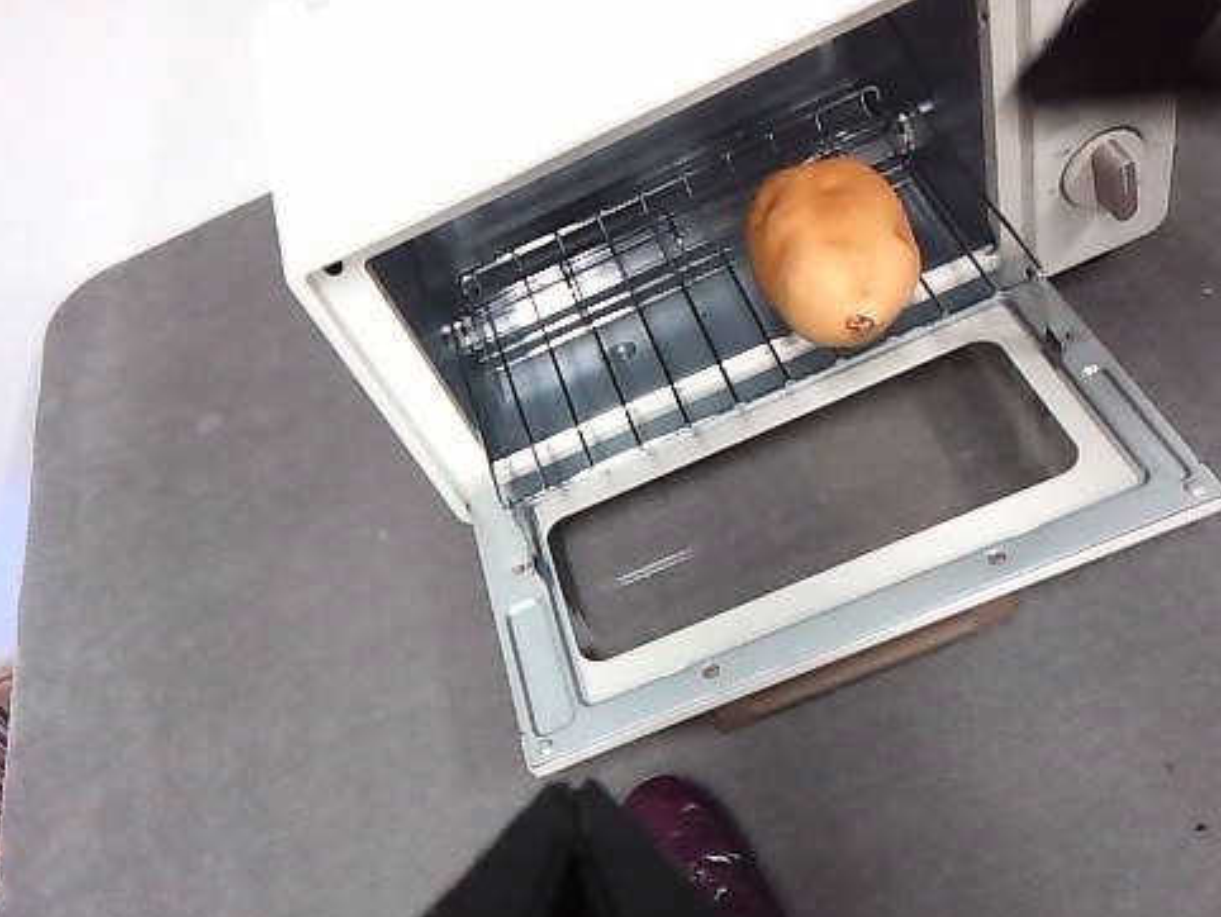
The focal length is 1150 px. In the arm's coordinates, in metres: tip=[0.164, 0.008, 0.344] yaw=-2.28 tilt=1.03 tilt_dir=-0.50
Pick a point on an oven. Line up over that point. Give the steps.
Oven: at (505, 54)
Spot straight below the gripper: below the image
Offset right in the image ≈ -0.069 m
Offset up in the image ≈ 0.401 m
Image right, in the arm's axes = (cos(yaw), sin(yaw)) = (cos(-2.28), sin(-2.28)) = (-0.651, -0.759)
Image up, in the arm's axes = (-sin(yaw), cos(yaw)) = (0.759, -0.651)
Move = offset right × image right + offset up × image up = -0.069 × (-0.651, -0.759) + 0.401 × (0.759, -0.651) = (0.349, -0.209) m
Target = tip + move = (0.164, 0.008) + (0.349, -0.209) = (0.513, -0.201) m
Length of the move = √(0.349² + (-0.209)²) = 0.407 m
Lined up before moving (within 0.02 m)? 0.407 ≥ 0.02, so no
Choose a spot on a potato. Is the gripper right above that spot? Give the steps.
Potato: at (832, 246)
Spot straight below the gripper: below the image
Offset right in the image ≈ 0.040 m
Offset up in the image ≈ 0.351 m
Image right, in the arm's axes = (cos(yaw), sin(yaw)) = (cos(-2.28), sin(-2.28)) = (-0.651, -0.759)
Image up, in the arm's axes = (-sin(yaw), cos(yaw)) = (0.759, -0.651)
Move = offset right × image right + offset up × image up = 0.040 × (-0.651, -0.759) + 0.351 × (0.759, -0.651) = (0.240, -0.259) m
Target = tip + move = (0.164, 0.008) + (0.240, -0.259) = (0.404, -0.251) m
Length of the move = √(0.240² + (-0.259)²) = 0.353 m
Lined up (within 0.02 m)? 0.353 ≥ 0.02, so no
